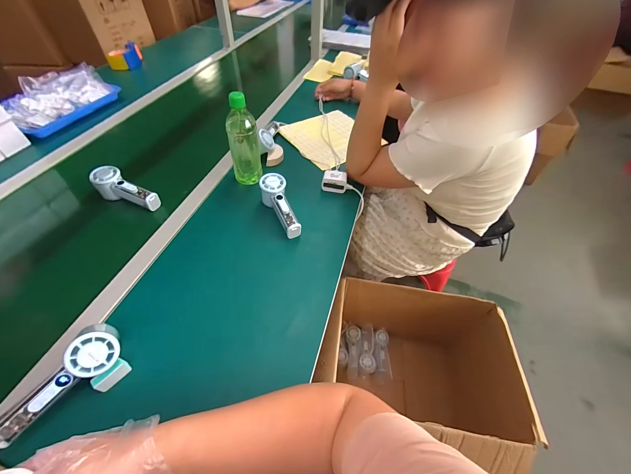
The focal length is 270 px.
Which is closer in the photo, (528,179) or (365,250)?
(365,250)

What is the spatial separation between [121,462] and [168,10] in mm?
2261

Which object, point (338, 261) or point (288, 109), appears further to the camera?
point (288, 109)

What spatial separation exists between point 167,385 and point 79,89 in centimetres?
95.1

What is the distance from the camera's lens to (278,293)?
0.515 metres

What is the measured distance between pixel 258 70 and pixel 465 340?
1.939 metres

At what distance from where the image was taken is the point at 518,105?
579mm

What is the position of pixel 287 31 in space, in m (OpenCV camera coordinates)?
(-0.192, -1.413, 1.864)

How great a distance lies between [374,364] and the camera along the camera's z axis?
1006mm

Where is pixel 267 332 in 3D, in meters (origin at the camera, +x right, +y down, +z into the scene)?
(-0.085, 0.170, 0.485)

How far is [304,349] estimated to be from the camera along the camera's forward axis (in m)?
0.475

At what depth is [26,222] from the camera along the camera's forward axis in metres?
0.762

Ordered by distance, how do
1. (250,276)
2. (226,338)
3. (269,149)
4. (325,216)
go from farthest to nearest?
(269,149), (325,216), (250,276), (226,338)

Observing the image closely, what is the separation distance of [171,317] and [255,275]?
0.161 meters

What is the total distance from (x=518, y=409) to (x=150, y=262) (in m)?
1.034

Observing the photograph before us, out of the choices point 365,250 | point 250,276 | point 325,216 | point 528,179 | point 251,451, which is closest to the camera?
point 251,451

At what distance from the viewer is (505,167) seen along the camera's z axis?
52.4 centimetres

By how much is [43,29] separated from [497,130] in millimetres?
2192

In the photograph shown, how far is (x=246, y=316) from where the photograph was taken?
496 mm

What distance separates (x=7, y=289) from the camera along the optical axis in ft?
2.803

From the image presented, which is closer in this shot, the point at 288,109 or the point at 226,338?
the point at 226,338

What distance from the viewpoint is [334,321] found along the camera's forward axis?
74.6 centimetres

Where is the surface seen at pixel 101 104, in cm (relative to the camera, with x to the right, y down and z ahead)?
(-67.9, -42.0, 85.8)
